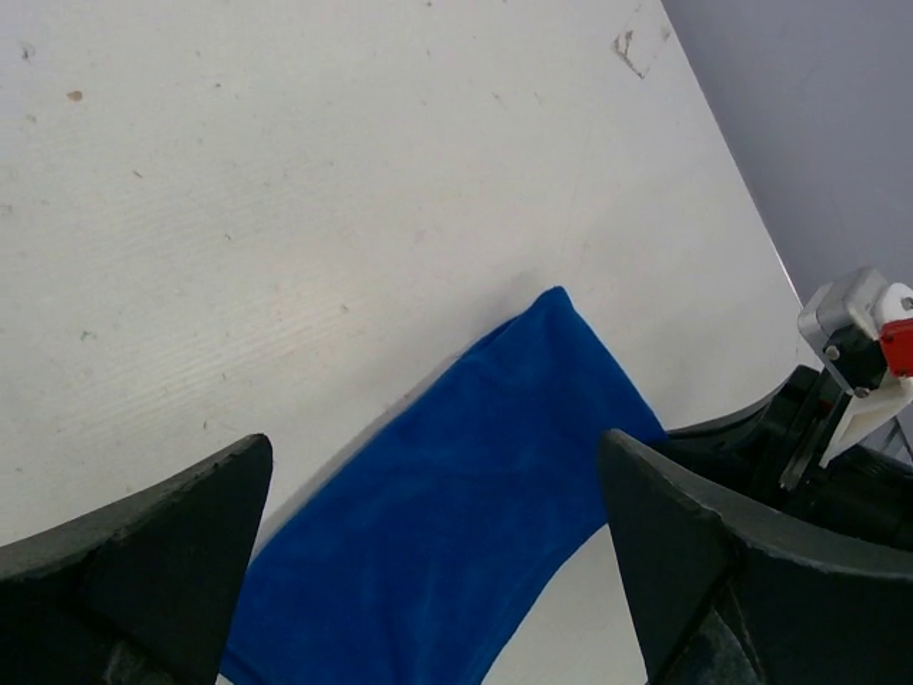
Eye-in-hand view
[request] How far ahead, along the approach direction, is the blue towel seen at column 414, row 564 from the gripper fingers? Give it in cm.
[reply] 3.9
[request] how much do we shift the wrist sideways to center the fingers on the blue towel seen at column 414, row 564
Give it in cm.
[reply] left: 2.1
